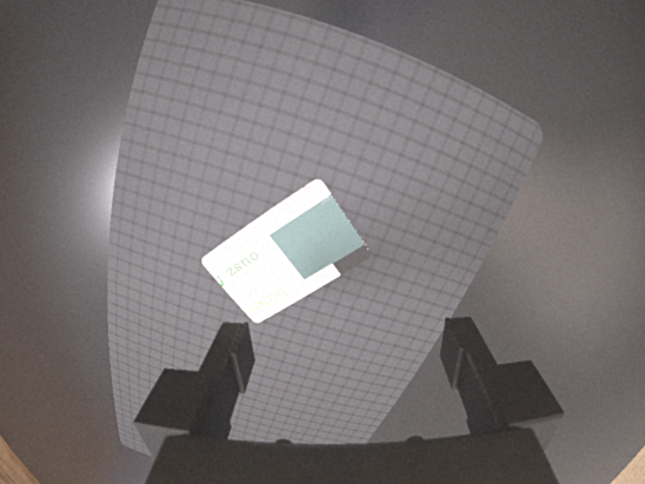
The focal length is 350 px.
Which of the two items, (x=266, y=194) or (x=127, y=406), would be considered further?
(x=127, y=406)

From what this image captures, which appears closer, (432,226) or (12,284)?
(432,226)

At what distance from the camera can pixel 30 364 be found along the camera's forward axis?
0.833 ft

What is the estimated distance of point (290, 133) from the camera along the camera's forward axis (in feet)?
0.572

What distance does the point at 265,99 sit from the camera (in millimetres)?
168

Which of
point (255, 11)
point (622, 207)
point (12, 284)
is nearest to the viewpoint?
point (255, 11)

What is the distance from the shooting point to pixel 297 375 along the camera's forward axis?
23.8 cm

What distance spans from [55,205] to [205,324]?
13.2 cm

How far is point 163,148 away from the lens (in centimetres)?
17.7

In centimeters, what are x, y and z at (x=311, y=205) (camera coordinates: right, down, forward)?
(-0.6, -1.9, 18.9)

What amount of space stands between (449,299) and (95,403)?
0.325m

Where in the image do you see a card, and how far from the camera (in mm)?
(287, 252), 200 mm

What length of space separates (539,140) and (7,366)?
0.512m

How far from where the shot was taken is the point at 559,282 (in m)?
0.206

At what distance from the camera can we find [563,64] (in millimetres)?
151

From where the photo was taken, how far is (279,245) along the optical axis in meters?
0.198

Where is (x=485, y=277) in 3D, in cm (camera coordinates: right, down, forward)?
(10.2, 2.2, 20.5)

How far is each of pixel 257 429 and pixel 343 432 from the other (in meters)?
0.072
